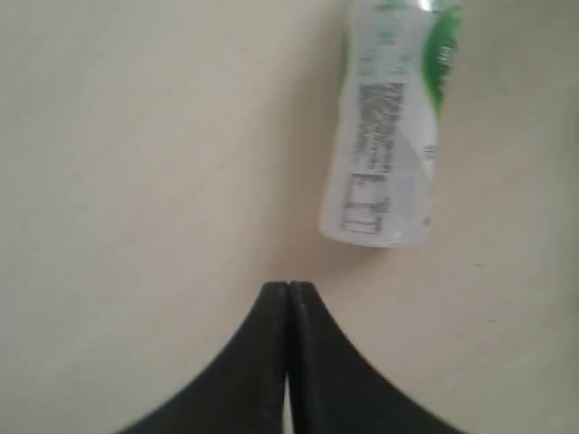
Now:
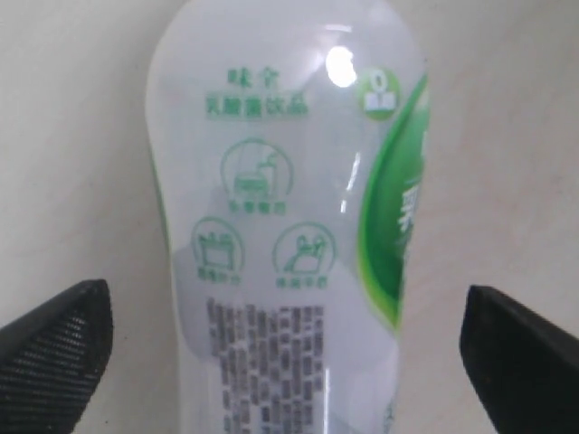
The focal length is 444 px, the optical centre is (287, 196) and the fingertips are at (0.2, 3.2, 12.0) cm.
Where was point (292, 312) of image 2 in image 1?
[392, 85]
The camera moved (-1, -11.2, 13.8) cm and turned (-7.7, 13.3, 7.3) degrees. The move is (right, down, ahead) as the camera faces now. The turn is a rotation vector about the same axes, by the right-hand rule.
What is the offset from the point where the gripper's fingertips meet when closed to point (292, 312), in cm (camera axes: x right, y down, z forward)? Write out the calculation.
Match in image 1: (392, 85)
Lens distortion: small
Without the rotation = (392, 85) rotated by (7.7, -13.3, -7.3) degrees = (270, 16)
Shift in y = 16 − 312 = -296 px
Pixels from centre = 16 − 196 = -180 px
Depth = (focal length × move down − pixels from centre × move ahead) ÷ shift = (444 × (-11.2) − (-180) × 13.8) ÷ (-296) = (-4972.8 − (-2484)) ÷ (-296) = -2488.8 ÷ (-296) = 8.4 cm
Right of the camera = (x − centre x) × depth ÷ focal length = (292 − 287) × 8.4 ÷ 444 = 0.1 cm
Down from the camera = (y − centre y) × depth ÷ focal length = (312 − 196) × 8.4 ÷ 444 = 2.2 cm
Offset = (right, down, depth) − fingertips = (0.1, 2.2, 8.4) − (0.2, 3.2, 12.0) = (-0.1, -1.0, -3.6) cm
Between the fingers? no
